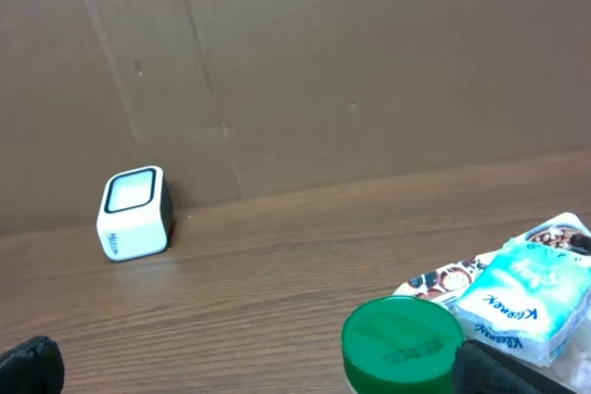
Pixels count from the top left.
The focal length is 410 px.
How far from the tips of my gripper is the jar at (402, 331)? approximately 0.153 m
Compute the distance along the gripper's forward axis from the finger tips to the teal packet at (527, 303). approximately 0.105 m
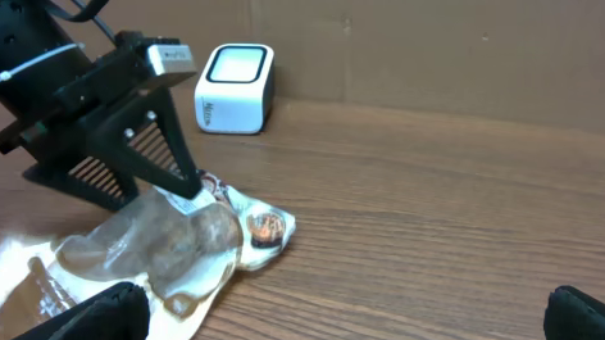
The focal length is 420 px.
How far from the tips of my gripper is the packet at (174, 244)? approximately 0.261 m
